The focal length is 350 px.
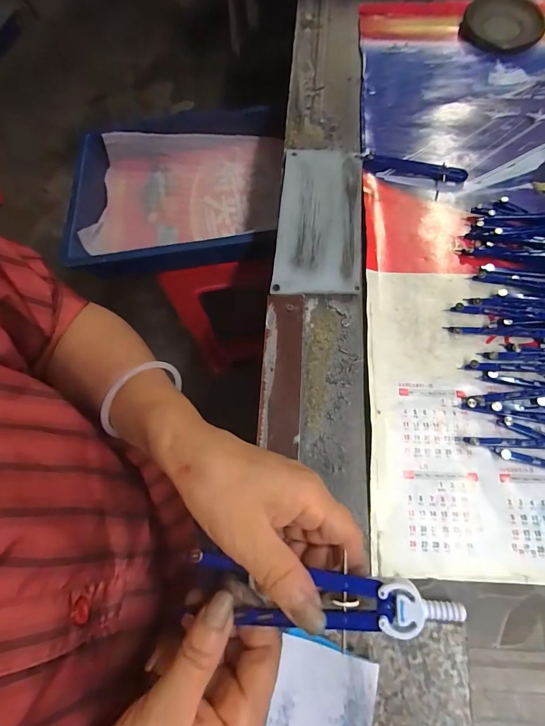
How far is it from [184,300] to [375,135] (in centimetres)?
44.9

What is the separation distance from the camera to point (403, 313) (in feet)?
1.097

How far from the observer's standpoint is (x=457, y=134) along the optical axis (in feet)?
1.284

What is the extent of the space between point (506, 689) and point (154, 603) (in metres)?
0.257

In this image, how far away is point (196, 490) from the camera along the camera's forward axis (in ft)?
0.676

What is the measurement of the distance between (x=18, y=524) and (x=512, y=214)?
475 mm

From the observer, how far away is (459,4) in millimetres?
448

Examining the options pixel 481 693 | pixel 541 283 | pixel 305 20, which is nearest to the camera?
pixel 481 693

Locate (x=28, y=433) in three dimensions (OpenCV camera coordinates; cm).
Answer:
(-13.0, 3.6, 21.3)

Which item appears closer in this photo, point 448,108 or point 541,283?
point 541,283

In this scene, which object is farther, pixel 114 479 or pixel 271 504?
pixel 114 479

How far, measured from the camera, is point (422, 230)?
358mm

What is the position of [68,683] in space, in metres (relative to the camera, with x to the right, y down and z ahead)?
(-0.101, 0.162, 0.209)

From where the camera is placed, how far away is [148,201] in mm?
663

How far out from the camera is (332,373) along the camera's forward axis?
1.080 ft

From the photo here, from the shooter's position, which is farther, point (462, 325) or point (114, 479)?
point (462, 325)

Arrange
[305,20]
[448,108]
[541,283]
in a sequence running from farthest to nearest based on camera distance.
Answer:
[305,20]
[448,108]
[541,283]

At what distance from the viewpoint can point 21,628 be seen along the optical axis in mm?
193

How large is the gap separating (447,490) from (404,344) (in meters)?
0.134

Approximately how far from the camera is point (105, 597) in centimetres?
24.7

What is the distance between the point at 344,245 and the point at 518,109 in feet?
1.063

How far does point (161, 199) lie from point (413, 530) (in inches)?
26.44

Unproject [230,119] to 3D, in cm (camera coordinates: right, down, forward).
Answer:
(-7.1, -44.8, 60.4)
